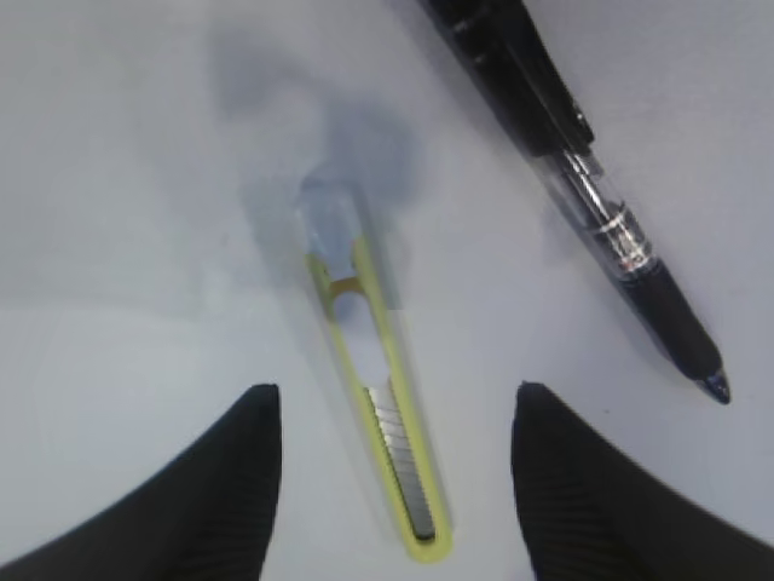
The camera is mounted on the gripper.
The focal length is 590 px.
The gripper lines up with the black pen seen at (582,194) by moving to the right.
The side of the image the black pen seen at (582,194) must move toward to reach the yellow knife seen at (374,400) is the left.
